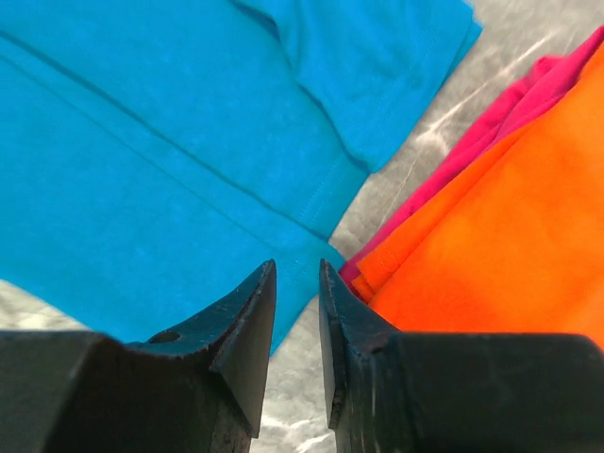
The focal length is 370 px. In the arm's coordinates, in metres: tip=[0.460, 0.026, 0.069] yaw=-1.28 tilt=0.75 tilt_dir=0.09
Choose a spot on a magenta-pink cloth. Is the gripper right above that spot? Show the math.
Magenta-pink cloth: at (500, 109)
Spot straight below the gripper: (282, 245)
Gap right in the picture ≈ 0.121 m
Gap up in the picture ≈ 0.073 m
Picture right, in the arm's axes = (cos(yaw), sin(yaw)) = (cos(-1.28), sin(-1.28)) = (0.287, -0.958)
Picture up, in the arm's axes = (-sin(yaw), cos(yaw)) = (0.958, 0.287)
Move = gap right × picture right + gap up × picture up = 0.121 × (0.287, -0.958) + 0.073 × (0.958, 0.287) = (0.105, -0.095) m
Goal = tip + move = (0.460, 0.026) + (0.105, -0.095) = (0.565, -0.069) m
Length of the move = √(0.105² + (-0.095)²) = 0.142 m
Lined up (within 0.02 m)? 0.142 ≥ 0.02, so no
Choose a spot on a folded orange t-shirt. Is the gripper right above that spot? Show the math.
Folded orange t-shirt: at (510, 245)
Spot straight below the gripper: (282, 245)
Gap right in the picture ≈ 0.105 m
Gap up in the picture ≈ 0.004 m
Picture right, in the arm's axes = (cos(yaw), sin(yaw)) = (cos(-1.28), sin(-1.28)) = (0.287, -0.958)
Picture up, in the arm's axes = (-sin(yaw), cos(yaw)) = (0.958, 0.287)
Move = gap right × picture right + gap up × picture up = 0.105 × (0.287, -0.958) + 0.004 × (0.958, 0.287) = (0.034, -0.099) m
Goal = tip + move = (0.460, 0.026) + (0.034, -0.099) = (0.494, -0.073) m
Length of the move = √(0.034² + (-0.099)²) = 0.105 m
Lined up (within 0.02 m)? 0.105 ≥ 0.02, so no
